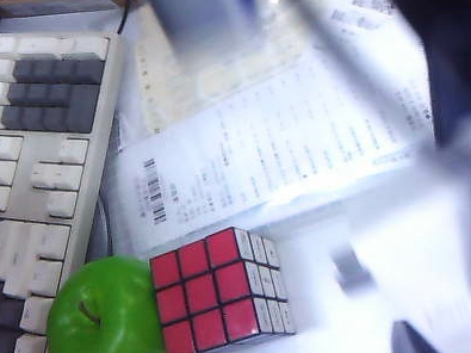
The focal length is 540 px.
What lateral offset separates the keyboard located at (4, 228) from the gripper's fingertips? Round it. Use a full sentence.
The sideways correction needed to align the end effector with the keyboard located at (4, 228) is 16cm left.
In the approach direction, what's the distance between the fingertips and the puzzle cube located at (218, 285)? Round it. Use a full sentence.
Moving straight along its axis, the tool tip reaches the level of the puzzle cube located at (218, 285) after 15cm.
i need the depth for the keyboard located at (4, 228)
Round it. Use a full sentence.
Measured from the camera, the keyboard located at (4, 228) is 39cm away.
